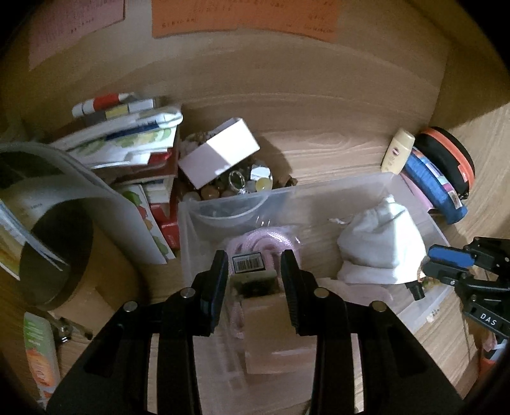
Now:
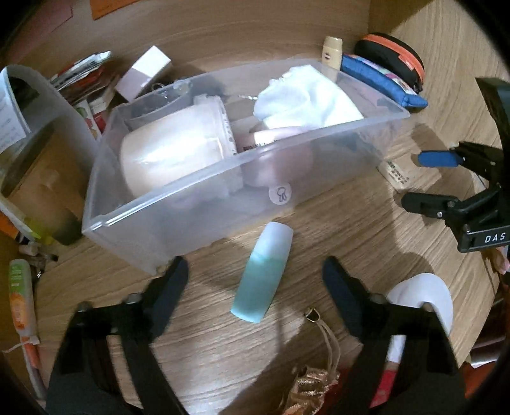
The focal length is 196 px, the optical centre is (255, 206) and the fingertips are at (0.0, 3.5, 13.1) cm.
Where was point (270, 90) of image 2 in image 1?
[365, 229]
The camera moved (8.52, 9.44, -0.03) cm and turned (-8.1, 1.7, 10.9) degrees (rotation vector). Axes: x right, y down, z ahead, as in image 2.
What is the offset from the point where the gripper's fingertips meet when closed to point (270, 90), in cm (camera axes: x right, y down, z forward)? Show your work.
Same point in image 1: (365, 229)
Lens distortion: too large to triangulate
Depth ≈ 17.0 cm
Right of the camera ≈ 1.5 cm
Down from the camera ≈ -11.4 cm
From the fingertips = (right, down, depth) - fingertips = (1.5, -11.4, 17.0) - (0.0, 3.5, 13.1) = (1.5, -14.9, 3.9) cm
Between the fingers? no
